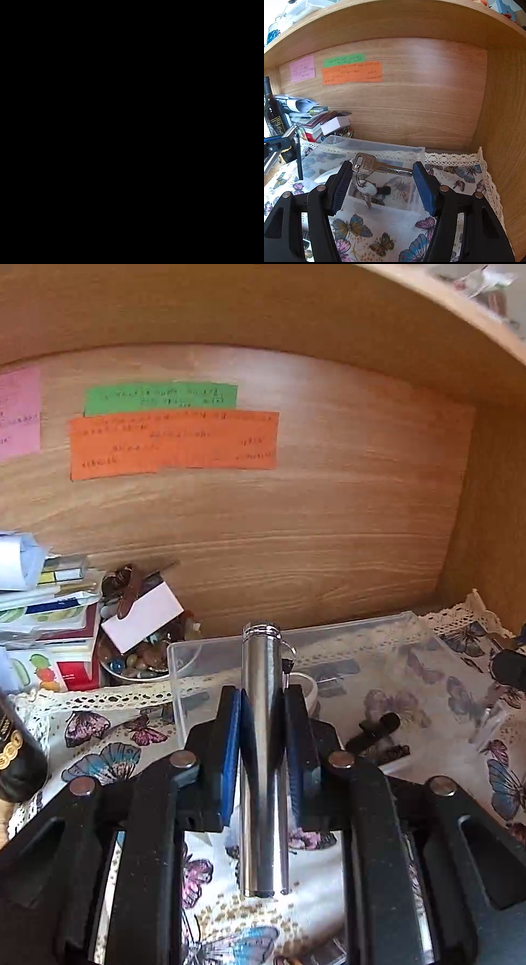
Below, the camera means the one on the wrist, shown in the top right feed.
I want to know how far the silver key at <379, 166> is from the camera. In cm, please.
About 12.1 cm
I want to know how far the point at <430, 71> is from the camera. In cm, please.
About 30.3 cm
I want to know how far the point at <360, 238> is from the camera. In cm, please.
About 15.0 cm
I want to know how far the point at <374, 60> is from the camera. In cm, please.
About 30.4 cm
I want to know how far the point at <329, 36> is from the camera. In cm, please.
About 20.4 cm
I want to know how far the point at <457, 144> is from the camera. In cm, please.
About 39.3 cm
